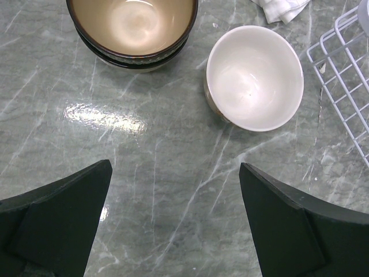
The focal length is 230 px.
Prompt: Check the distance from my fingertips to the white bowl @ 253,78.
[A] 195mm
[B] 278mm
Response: [A] 195mm

